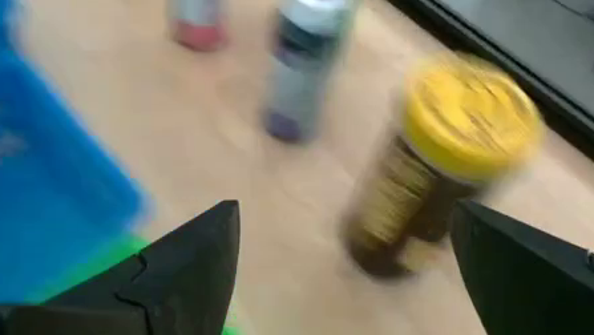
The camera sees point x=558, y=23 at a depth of 202 centimeters.
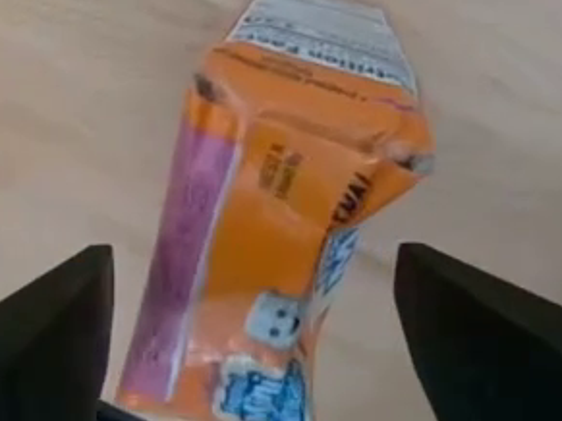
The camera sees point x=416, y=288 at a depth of 10 centimeters.
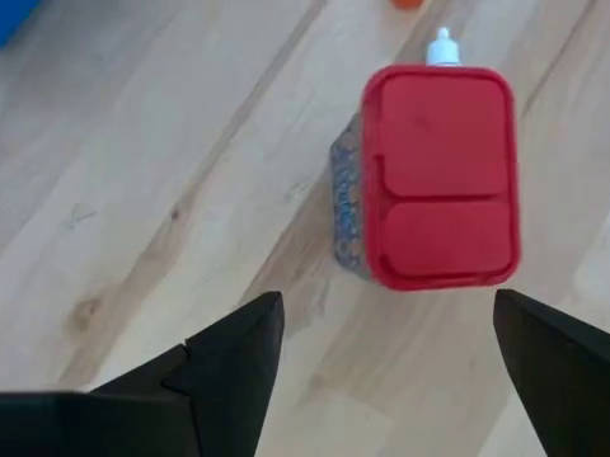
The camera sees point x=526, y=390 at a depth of 9 centimeters.
